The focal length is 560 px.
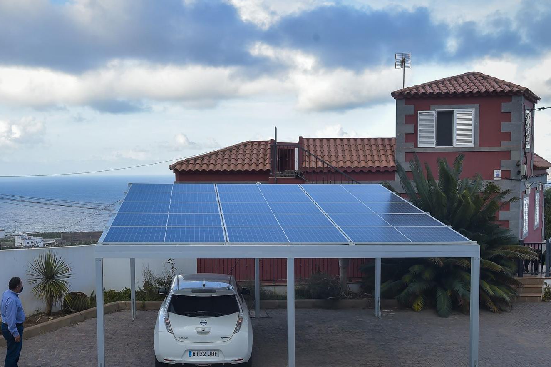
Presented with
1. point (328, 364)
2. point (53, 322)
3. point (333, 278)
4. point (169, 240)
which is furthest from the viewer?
point (333, 278)

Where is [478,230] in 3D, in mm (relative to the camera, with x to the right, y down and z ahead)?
(5437, 1288, 15488)

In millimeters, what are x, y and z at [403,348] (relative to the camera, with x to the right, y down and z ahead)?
(2509, 3252, 11042)

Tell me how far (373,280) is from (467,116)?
21.8 ft

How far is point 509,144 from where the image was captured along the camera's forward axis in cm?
1861

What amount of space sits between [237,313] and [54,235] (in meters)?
56.0

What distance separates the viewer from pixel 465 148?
18.6m

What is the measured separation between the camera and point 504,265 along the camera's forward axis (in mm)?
15364

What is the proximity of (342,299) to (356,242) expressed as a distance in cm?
687

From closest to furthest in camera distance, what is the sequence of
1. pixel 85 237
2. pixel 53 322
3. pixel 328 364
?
pixel 328 364 → pixel 53 322 → pixel 85 237

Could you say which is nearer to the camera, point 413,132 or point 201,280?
point 201,280

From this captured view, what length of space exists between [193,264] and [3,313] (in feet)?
25.7

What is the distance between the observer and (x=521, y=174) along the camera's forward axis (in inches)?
731

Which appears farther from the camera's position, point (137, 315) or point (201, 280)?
point (137, 315)

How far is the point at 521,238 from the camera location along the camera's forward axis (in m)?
19.3

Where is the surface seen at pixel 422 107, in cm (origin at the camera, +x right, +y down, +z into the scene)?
(475, -245, 1874)

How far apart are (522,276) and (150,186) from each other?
35.0ft

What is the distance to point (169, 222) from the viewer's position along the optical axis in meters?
9.24

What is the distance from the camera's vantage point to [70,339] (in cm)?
1107

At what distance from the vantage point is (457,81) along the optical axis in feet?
64.9

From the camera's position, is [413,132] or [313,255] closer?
[313,255]

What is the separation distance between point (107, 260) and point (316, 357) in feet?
23.1

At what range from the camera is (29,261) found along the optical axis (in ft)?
41.7
